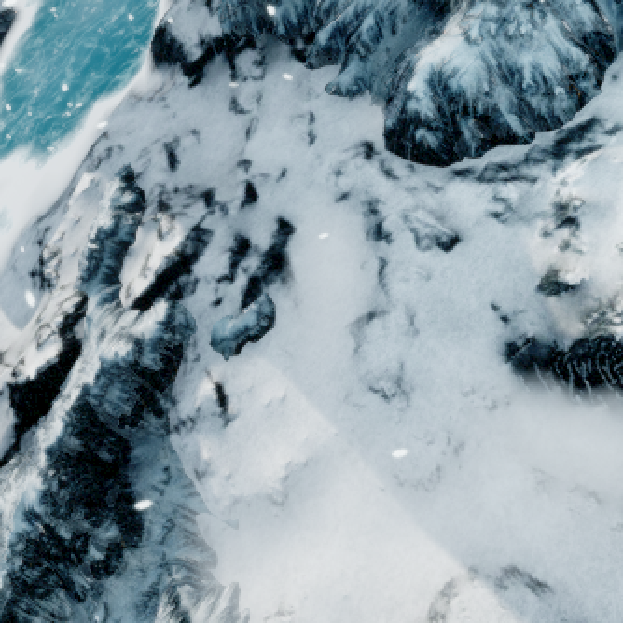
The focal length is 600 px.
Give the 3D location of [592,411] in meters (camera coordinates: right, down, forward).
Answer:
(1.33, 0.44, 3.18)

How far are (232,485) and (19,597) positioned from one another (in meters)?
1.52

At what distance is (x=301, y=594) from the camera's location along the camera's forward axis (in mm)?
3493

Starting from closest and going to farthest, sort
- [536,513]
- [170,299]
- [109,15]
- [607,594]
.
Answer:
[607,594] → [536,513] → [170,299] → [109,15]

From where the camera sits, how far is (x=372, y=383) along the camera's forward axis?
3.63 m

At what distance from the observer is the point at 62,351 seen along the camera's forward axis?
4573 mm

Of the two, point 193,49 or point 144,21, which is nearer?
point 193,49

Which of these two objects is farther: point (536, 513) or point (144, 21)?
point (144, 21)

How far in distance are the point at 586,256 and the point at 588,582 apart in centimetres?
144

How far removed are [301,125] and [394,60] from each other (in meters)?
0.86

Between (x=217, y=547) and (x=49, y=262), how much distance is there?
3034 mm

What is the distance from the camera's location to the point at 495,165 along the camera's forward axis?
3692 millimetres

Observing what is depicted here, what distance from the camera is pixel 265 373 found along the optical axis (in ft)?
13.2

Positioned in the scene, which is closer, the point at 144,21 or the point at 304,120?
the point at 304,120

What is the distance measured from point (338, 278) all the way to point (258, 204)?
0.93m

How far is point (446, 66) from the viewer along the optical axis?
368cm

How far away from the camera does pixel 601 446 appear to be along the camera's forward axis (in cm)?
315

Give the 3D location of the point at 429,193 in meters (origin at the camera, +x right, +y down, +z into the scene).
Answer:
(0.73, -0.78, 3.83)

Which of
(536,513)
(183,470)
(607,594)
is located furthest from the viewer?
(183,470)

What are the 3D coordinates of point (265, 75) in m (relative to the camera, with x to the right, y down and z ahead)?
(-0.41, -2.08, 4.94)

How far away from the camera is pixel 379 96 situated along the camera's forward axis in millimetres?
4401

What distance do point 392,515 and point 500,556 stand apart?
0.55 m

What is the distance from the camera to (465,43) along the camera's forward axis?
11.9ft
